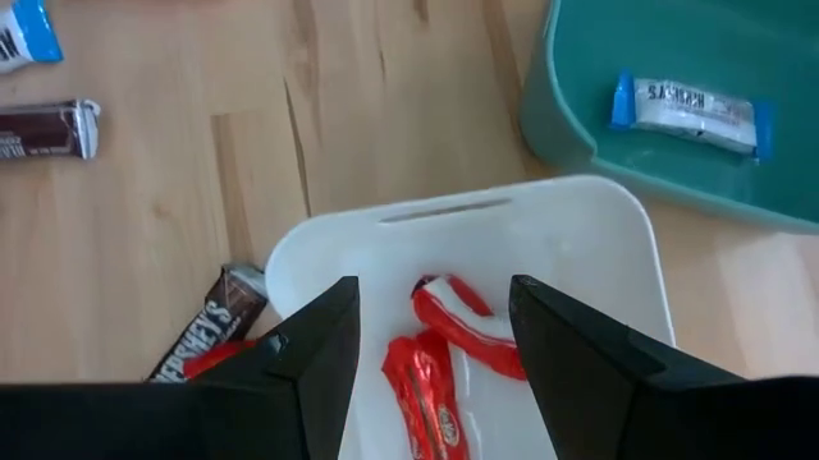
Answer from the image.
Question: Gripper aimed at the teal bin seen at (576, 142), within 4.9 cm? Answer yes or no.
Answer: no

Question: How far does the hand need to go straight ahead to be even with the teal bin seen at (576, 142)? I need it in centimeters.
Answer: 6.8 cm

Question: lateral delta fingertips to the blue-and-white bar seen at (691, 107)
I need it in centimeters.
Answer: 13.7 cm to the right

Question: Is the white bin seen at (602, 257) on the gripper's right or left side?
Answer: right

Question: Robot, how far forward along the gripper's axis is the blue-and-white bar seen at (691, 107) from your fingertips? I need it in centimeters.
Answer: 12.7 cm

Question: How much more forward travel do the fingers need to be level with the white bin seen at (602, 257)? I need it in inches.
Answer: 2.5 in

